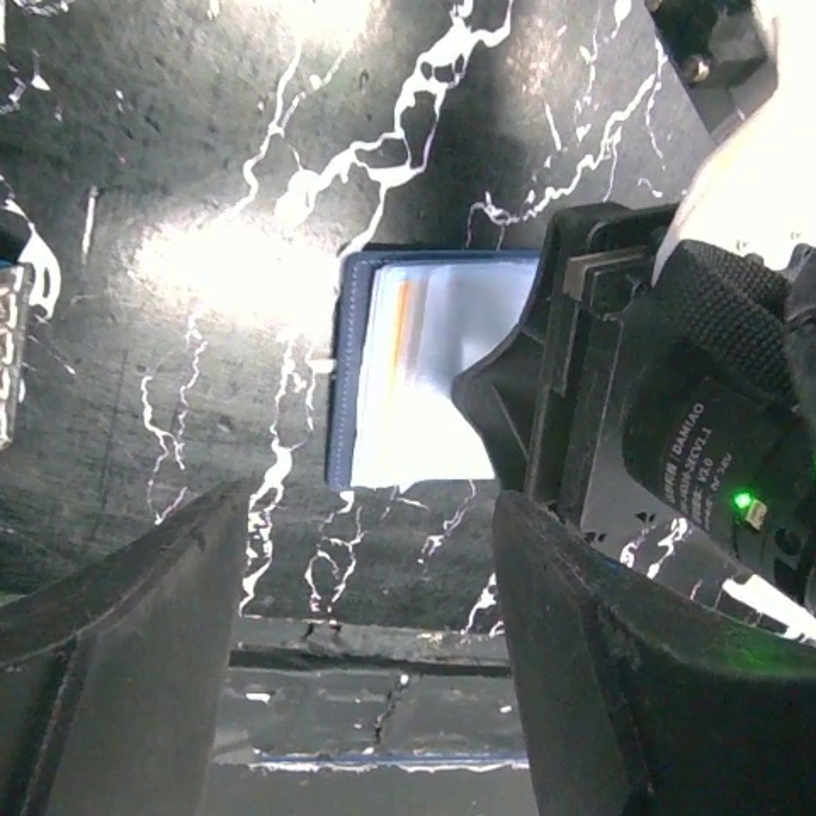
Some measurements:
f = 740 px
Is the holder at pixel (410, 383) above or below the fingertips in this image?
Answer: above
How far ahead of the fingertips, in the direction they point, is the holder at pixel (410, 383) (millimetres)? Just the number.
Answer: 115
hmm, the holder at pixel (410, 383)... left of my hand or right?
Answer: right
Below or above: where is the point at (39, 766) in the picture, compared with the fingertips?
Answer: below
